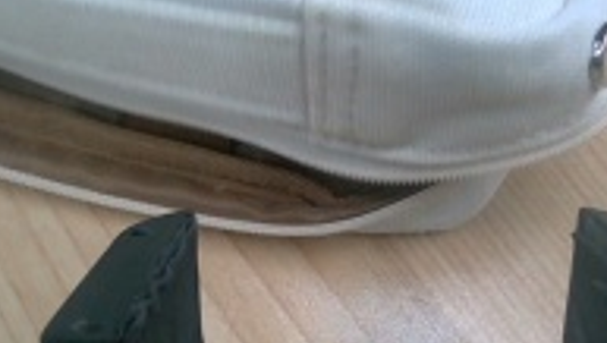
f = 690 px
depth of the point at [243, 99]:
122 millimetres
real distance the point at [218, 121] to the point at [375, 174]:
31 millimetres
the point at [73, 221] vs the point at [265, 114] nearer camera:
the point at [265, 114]
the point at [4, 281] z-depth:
144 millimetres
